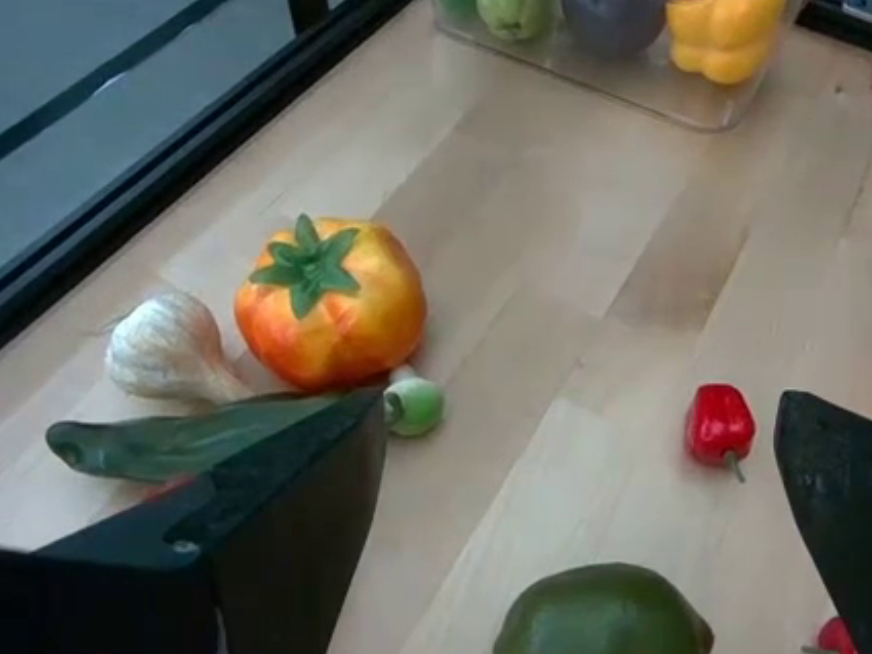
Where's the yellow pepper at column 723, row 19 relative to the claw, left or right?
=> right
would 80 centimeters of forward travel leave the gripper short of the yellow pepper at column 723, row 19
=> no
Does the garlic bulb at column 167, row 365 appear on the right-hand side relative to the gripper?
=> no
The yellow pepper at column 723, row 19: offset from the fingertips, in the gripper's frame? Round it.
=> 0.11 meters to the right, 0.08 meters up and 0.33 meters forward
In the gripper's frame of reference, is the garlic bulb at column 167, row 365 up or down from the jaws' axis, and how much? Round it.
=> 0.06 meters down
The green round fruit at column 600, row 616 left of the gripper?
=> no
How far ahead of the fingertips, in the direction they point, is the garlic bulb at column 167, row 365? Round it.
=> 0.16 meters
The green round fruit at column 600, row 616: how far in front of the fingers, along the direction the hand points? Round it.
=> 0.08 meters
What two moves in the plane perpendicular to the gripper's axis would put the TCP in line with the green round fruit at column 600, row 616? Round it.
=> 0.01 meters to the right and 0.12 meters down
